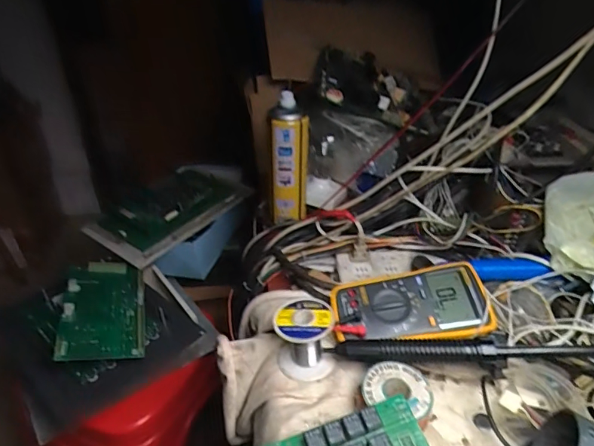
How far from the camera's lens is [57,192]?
1.588 metres

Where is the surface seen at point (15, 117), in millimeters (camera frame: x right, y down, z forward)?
(-913, -343, 1426)

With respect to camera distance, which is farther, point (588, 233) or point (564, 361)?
point (588, 233)

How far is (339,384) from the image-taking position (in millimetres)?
463

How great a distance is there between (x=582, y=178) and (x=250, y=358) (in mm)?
501

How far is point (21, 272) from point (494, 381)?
1.530 m

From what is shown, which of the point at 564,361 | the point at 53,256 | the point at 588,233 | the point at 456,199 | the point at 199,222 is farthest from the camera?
the point at 53,256

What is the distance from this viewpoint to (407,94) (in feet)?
2.836

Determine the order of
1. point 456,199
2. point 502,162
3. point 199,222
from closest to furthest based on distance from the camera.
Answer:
point 502,162, point 456,199, point 199,222

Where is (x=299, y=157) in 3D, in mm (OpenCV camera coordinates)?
(3, -103, 691)

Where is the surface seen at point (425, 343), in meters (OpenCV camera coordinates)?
(0.136, 0.128, 0.465)

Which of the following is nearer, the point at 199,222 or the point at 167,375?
the point at 167,375

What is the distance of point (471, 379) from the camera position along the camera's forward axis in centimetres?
46.5

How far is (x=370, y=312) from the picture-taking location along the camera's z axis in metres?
0.506

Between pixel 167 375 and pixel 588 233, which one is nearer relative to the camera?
pixel 588 233

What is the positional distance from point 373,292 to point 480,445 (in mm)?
187

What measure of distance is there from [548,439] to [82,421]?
2.011 ft

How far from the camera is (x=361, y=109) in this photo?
0.753m

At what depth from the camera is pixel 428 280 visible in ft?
1.731

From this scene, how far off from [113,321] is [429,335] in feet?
1.512

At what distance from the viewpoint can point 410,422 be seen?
39.7 cm

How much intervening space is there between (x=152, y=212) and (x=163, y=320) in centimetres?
26.9

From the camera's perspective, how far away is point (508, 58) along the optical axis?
1.876 ft
